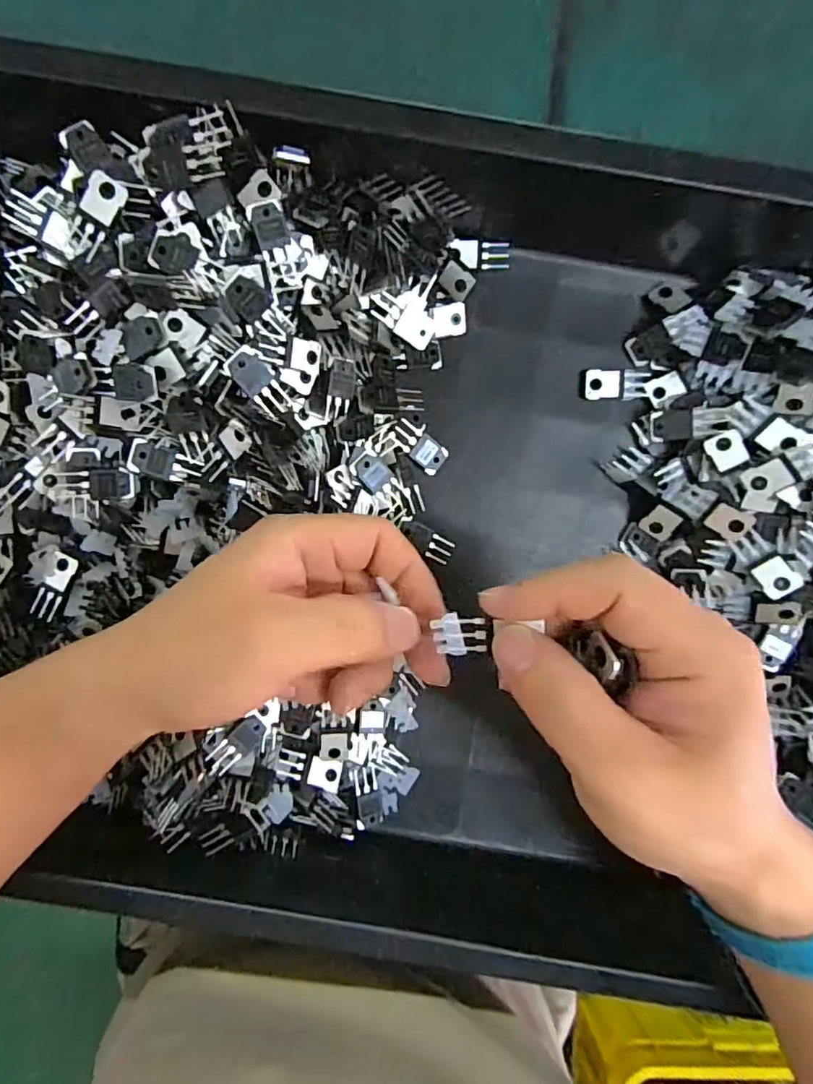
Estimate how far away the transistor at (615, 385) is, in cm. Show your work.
Edges: (581, 383), (646, 383)
Physical span ≈ 3.5 cm
Span in pixels = 646 - 581 = 65 px
Focal length ≈ 570 px
Depth = focal length * physical span / span in pixels = 570 * 3.5 / 65 = 30.7 cm
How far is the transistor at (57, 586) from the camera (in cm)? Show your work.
Edges: (68, 554), (37, 620)
Physical span ≈ 3.7 cm
Span in pixels = sqrt((68 - 37)^2 + (620 - 554)^2) = 73 px
Depth = focal length * physical span / span in pixels = 570 * 3.7 / 73 = 28.9 cm
